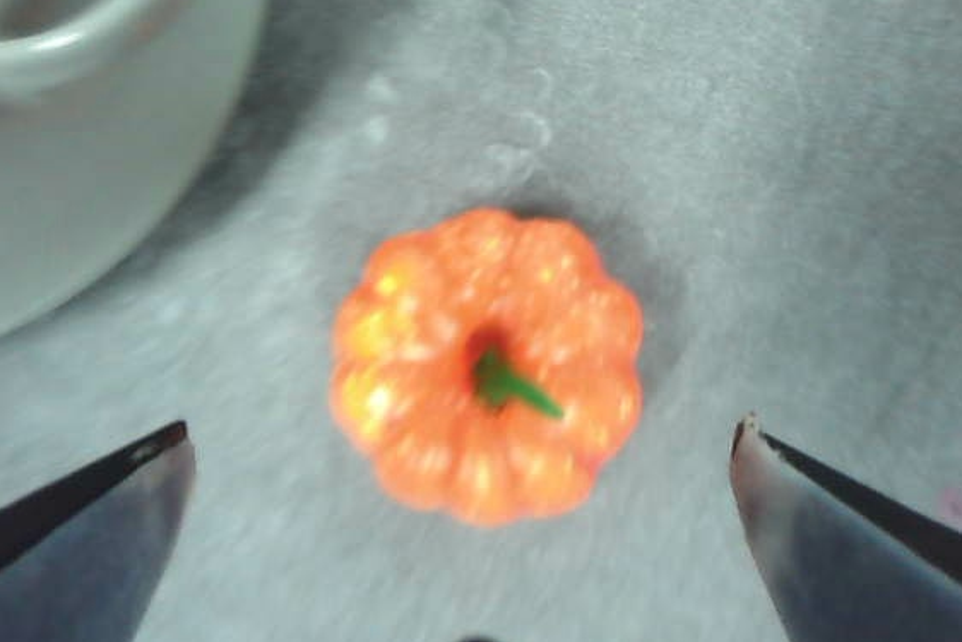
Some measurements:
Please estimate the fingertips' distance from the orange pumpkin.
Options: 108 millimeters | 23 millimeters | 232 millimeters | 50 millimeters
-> 50 millimeters
